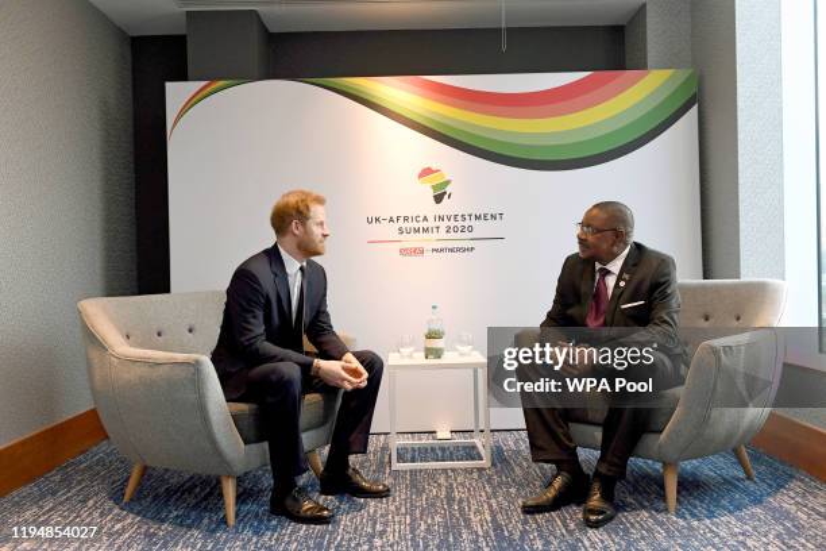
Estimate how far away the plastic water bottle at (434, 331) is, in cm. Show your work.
Edges: (435, 304), (433, 359)
Actual size ~ 27.4 cm
Apparent size = sqrt((435 - 433)**2 + (359 - 304)**2) = 55 px
Focal length ~ 770 px
Distance = focal length * actual size / apparent size = 770 * 27.4 / 55 = 383.6 cm
